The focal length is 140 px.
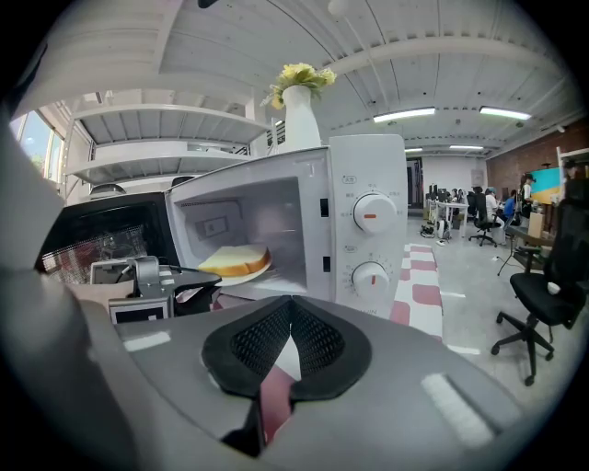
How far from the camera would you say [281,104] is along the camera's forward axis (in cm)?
33.6

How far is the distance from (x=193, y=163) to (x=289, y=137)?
1196 mm

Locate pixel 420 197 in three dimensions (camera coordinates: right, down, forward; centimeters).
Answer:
(446.5, -116.2, 387.5)

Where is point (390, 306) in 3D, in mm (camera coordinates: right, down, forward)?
(128, 102, 149)

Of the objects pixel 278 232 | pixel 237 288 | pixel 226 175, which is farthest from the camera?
pixel 278 232

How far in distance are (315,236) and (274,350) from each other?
0.135 m

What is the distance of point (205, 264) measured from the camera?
24.0 centimetres

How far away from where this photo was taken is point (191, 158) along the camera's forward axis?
91.6cm

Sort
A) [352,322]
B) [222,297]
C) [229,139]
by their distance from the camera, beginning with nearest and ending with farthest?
[352,322], [222,297], [229,139]

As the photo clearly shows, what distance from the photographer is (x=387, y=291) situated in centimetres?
14.4

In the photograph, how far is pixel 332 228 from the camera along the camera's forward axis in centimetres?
16.7

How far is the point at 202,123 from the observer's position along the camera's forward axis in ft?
3.304

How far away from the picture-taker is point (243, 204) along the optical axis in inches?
19.29

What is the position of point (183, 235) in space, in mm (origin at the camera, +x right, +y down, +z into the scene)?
(-251, 11, 268)

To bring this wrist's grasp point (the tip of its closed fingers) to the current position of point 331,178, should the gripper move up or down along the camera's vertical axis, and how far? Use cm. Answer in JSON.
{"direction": "up", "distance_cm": 10.7}

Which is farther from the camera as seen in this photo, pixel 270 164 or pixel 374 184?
pixel 270 164

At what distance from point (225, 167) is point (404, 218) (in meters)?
0.244

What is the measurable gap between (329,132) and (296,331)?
435.1 centimetres

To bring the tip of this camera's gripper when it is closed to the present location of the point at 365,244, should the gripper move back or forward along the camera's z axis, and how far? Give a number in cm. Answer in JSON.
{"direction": "forward", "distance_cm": 3.3}

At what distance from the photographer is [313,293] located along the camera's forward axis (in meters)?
0.204

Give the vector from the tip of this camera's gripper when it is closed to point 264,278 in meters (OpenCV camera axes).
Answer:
(-0.052, 0.043, 0.159)

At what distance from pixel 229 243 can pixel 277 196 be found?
0.749 ft

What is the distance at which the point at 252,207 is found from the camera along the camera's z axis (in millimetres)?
488

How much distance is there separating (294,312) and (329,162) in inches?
5.99

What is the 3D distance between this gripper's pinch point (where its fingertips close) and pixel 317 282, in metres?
0.104

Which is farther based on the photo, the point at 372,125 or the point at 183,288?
the point at 372,125
